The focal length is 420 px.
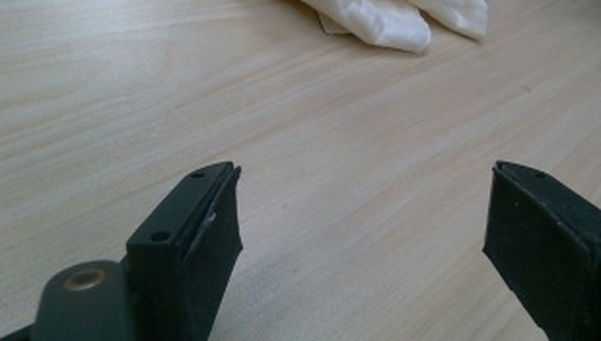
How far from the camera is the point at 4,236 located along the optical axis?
0.430 ft

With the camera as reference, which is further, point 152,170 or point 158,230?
point 152,170

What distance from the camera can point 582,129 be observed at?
235 mm

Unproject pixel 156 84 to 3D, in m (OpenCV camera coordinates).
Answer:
(-0.059, -0.035, 0.177)

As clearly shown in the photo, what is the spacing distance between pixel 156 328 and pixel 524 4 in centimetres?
34.6

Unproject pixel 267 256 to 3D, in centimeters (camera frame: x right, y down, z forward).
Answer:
(-1.1, 2.9, 14.7)

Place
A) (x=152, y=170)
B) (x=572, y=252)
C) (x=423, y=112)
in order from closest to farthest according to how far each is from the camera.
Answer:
1. (x=572, y=252)
2. (x=152, y=170)
3. (x=423, y=112)

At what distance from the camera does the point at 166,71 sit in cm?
18.2

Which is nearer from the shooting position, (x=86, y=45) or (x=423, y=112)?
(x=86, y=45)

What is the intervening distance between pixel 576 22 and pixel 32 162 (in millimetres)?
372

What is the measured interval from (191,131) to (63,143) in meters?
0.04

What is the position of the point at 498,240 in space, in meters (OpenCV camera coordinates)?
(0.044, 0.016, 0.092)

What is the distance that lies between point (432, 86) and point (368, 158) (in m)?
0.07

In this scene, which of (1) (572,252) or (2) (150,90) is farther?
(2) (150,90)

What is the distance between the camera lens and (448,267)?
0.16m

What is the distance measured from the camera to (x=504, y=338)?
15.0 cm

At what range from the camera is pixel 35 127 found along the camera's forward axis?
0.503 ft

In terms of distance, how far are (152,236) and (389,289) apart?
10.3 centimetres

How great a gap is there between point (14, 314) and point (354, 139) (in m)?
0.13

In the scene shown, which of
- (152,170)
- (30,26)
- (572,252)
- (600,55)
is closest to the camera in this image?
(572,252)

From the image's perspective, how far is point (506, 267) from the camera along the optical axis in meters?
0.09

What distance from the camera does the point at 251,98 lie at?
0.610 ft

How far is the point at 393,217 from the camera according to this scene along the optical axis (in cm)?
16.9
